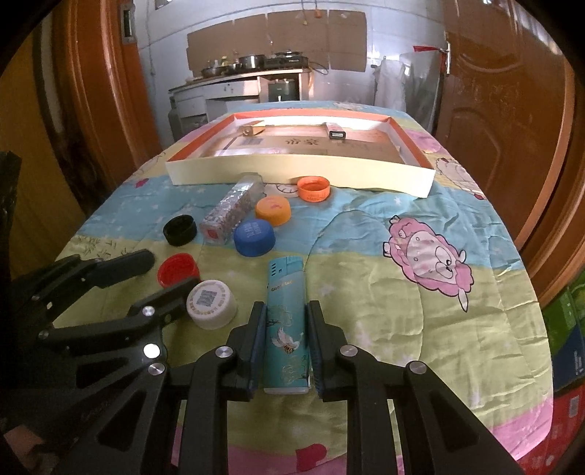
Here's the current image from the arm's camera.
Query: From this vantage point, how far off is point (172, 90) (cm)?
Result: That's 144.5 centimeters.
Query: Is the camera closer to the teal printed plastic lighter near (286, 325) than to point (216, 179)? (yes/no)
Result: Yes
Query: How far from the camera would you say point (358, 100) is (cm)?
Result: Close to 169.0 centimeters.
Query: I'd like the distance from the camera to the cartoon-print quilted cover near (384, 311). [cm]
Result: The cartoon-print quilted cover near (384, 311) sits about 12.3 centimeters away.
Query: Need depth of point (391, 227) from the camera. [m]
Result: 0.171 meters.
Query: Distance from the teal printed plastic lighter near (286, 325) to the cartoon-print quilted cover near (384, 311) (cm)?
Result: Best guess: 5.9 centimeters.
